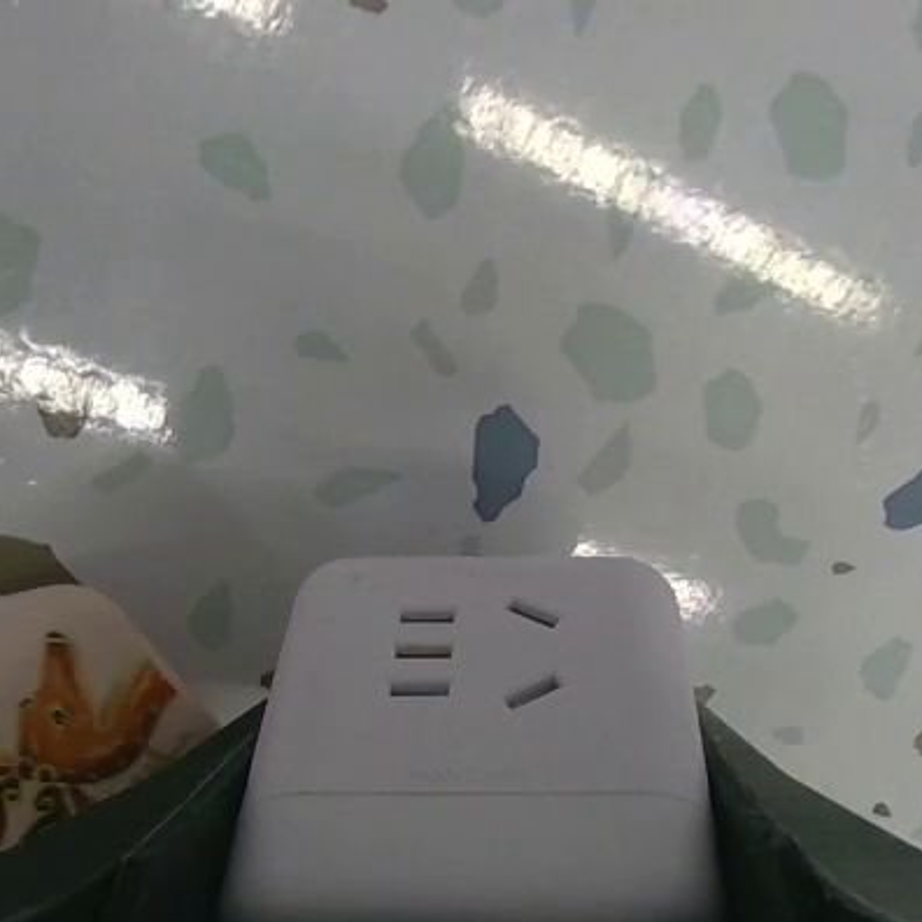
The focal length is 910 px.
Straight-line range from the fingertips to the deer drawing @ (59,732): 2.6 inches.
Distance from the claw tips to the pale cube socket @ (471,769) is estimated at 1.7 inches.
